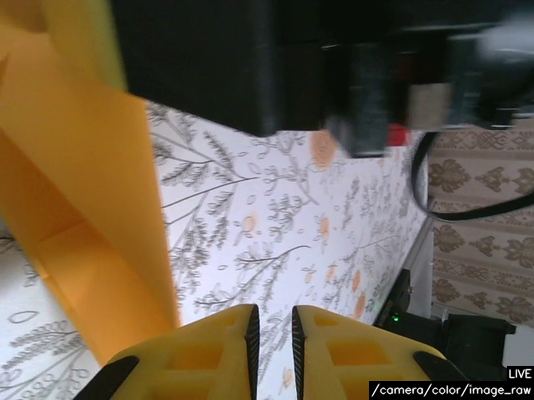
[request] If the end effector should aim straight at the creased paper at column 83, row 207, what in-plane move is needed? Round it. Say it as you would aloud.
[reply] Six centimetres left, two centimetres up
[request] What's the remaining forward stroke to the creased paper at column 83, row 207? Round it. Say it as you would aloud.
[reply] Three centimetres
